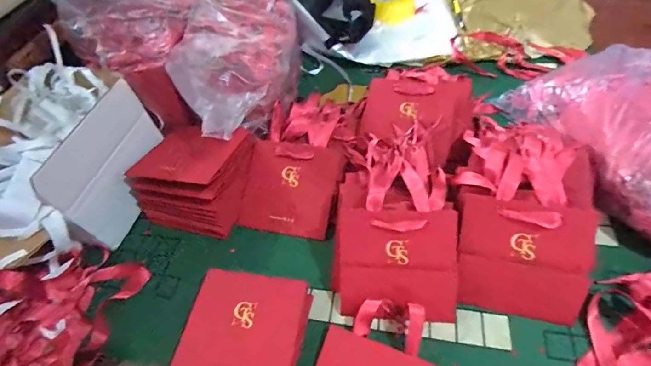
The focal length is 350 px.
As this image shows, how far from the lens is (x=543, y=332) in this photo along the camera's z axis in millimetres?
409

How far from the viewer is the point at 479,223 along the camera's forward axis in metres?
0.417

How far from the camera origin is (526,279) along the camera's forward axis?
0.414m

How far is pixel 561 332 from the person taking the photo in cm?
40.5

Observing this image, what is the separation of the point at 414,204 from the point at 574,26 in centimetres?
63.0

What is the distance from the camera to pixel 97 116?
0.453 m

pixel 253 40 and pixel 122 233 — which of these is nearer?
pixel 253 40

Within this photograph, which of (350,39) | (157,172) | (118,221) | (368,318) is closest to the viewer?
(368,318)

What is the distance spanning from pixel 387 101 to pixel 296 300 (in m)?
0.339

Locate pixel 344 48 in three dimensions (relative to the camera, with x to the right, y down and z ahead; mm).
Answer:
(38, -270, 700)

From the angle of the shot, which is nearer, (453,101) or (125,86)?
(125,86)

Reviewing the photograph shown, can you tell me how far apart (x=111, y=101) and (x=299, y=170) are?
271 millimetres

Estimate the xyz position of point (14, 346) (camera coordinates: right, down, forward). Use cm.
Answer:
(-39.1, 20.5, 43.6)

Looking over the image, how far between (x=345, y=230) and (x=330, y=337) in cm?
13.0

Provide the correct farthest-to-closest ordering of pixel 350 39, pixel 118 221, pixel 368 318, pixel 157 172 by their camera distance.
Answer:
pixel 350 39 → pixel 118 221 → pixel 157 172 → pixel 368 318

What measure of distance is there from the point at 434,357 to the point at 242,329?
23.0 centimetres

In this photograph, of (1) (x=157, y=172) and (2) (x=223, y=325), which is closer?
(2) (x=223, y=325)

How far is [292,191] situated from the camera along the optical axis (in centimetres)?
53.0

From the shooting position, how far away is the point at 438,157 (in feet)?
1.739

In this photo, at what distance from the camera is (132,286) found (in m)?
0.486

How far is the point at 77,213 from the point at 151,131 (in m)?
0.157

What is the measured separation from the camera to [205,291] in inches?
17.51

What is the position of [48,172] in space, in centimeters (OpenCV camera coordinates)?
(-33.2, -1.2, 41.6)
